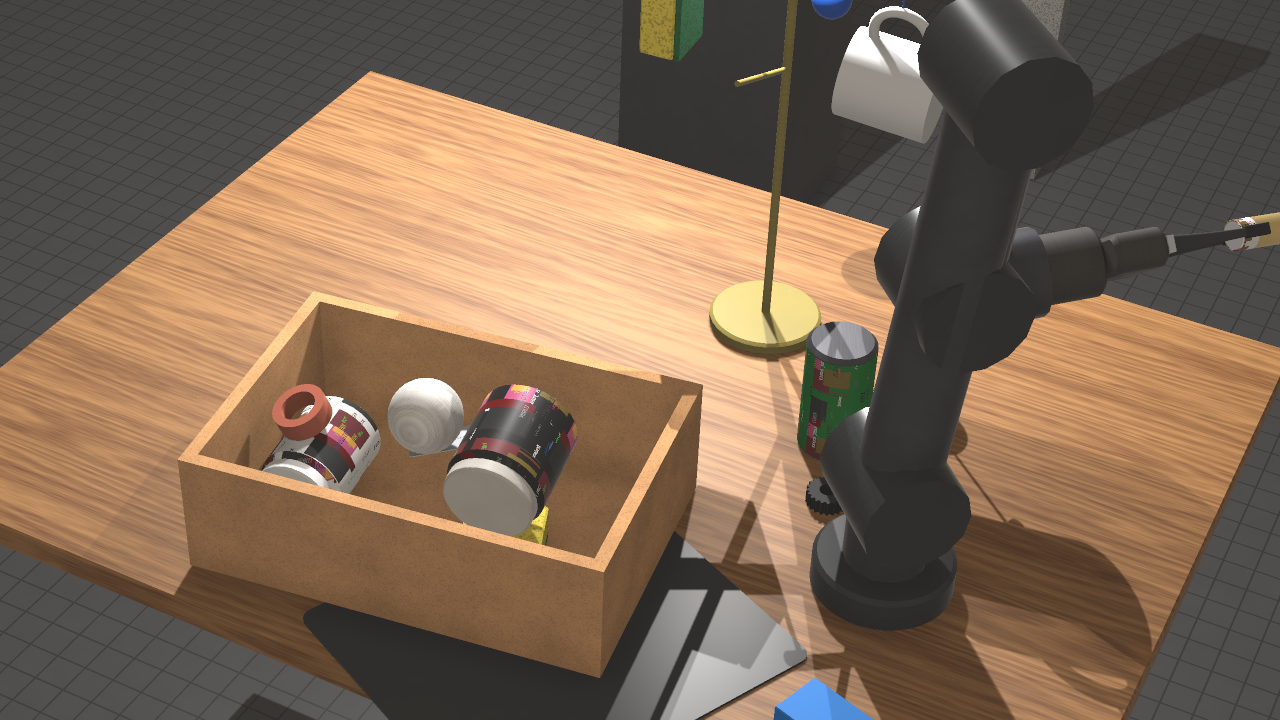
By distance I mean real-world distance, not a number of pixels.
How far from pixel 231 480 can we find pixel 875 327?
716 millimetres

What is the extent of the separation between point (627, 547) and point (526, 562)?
0.090 metres

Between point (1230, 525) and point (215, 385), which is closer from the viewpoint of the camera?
point (215, 385)

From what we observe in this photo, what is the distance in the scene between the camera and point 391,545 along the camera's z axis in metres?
1.819

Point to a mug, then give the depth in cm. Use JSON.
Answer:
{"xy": [886, 81], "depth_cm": 197.9}

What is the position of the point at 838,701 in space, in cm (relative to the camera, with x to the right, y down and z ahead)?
(15.9, 27.4, 176.4)

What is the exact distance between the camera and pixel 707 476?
2.042 m

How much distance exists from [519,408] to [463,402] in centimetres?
19.8

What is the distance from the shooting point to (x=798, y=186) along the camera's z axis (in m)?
3.799

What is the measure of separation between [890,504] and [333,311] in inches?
22.17

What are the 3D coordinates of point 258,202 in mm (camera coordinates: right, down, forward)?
(-412, -170, 2376)

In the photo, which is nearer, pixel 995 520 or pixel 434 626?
pixel 434 626

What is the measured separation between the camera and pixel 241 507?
1.854 metres

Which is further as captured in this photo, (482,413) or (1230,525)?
(1230,525)

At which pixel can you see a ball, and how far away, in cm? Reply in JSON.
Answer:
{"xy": [425, 415], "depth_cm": 189.8}

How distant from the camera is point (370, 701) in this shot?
289.7cm

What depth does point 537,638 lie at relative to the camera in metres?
1.826

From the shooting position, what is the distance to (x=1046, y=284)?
1.748m

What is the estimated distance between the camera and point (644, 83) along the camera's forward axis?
12.180 ft
